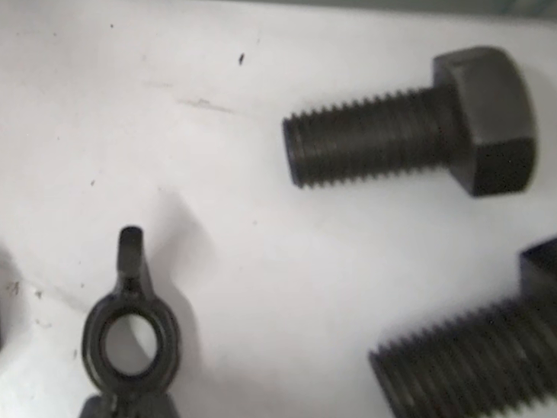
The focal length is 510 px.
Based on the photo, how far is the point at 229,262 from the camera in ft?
0.382

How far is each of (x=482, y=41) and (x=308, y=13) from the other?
3.7 centimetres

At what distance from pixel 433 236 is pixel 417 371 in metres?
0.028

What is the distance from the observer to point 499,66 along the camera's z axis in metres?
0.101

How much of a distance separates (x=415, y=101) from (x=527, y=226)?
0.033 metres

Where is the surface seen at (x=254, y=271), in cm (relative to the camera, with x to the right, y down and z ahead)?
(-0.6, 1.2, 11.6)

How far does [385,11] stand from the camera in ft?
0.413

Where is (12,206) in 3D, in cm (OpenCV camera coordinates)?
(-6.5, 0.0, 11.6)

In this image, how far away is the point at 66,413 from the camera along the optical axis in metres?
0.110

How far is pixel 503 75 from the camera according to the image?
3.97 inches

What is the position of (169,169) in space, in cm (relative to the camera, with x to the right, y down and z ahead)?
(-2.6, -0.9, 11.9)

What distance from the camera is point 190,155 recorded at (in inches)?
4.71

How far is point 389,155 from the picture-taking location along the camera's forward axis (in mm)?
107

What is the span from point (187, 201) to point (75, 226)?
0.091 feet

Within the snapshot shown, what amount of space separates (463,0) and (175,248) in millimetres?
77

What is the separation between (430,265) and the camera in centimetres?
11.8

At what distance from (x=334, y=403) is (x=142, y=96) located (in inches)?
2.91

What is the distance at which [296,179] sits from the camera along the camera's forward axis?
0.363 ft
